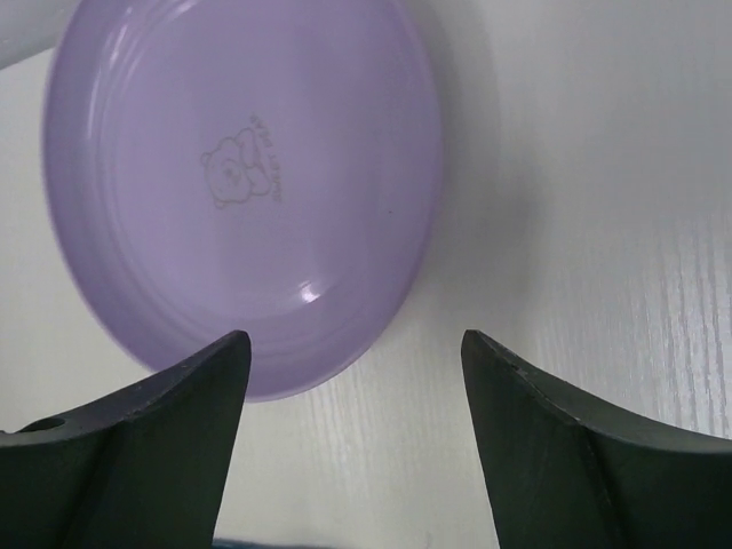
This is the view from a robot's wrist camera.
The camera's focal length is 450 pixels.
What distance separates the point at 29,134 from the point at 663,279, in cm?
I'd say 32.8cm.
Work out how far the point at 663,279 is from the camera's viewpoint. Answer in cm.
Close to 15.1cm.
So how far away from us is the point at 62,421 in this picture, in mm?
Somewhere near 77mm.
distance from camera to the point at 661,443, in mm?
The point at 661,443 sits about 64mm away.
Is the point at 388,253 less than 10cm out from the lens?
No
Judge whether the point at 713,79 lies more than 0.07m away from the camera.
Yes
